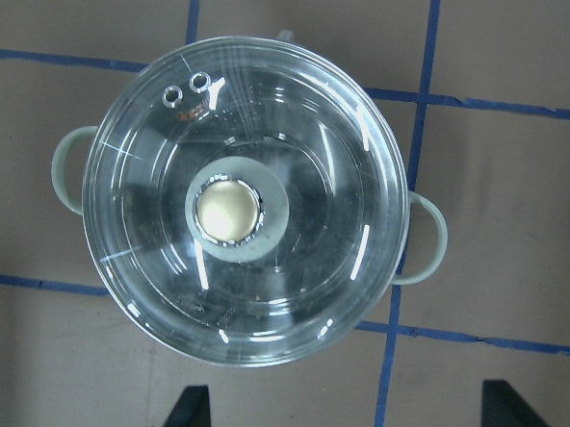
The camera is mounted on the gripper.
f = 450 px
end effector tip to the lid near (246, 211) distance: 14.1 centimeters
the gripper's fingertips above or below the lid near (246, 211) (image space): below
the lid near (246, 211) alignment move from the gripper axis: 5.1 centimeters to the left; 5.7 centimeters up
